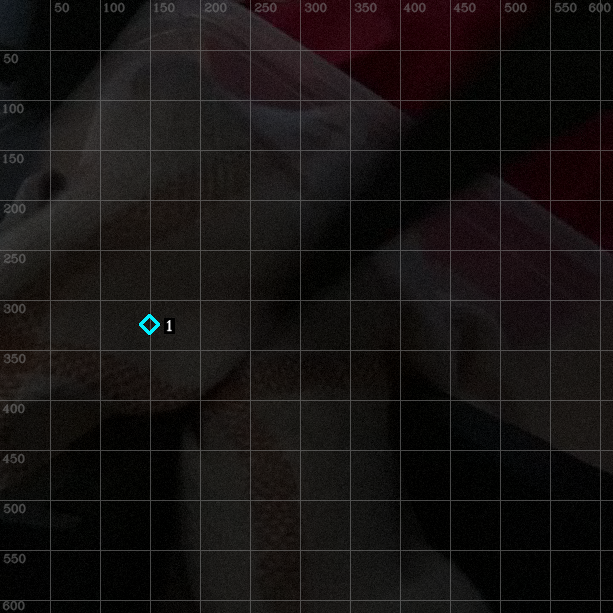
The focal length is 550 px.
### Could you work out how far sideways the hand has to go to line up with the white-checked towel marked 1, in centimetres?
Left: 2.4 cm.

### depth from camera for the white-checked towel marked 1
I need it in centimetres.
8.9 cm.

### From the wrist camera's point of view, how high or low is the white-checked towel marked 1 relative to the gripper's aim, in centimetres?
Up: 2.3 cm.

